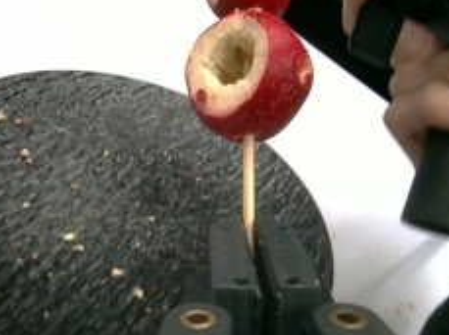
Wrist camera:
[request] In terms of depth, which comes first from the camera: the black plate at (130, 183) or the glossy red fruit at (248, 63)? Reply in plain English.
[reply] Comparing the black plate at (130, 183) and the glossy red fruit at (248, 63), the smaller distance from the camera belongs to the glossy red fruit.
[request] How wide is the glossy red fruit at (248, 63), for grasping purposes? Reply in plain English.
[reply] The glossy red fruit at (248, 63) has a width of 2.7 centimetres.
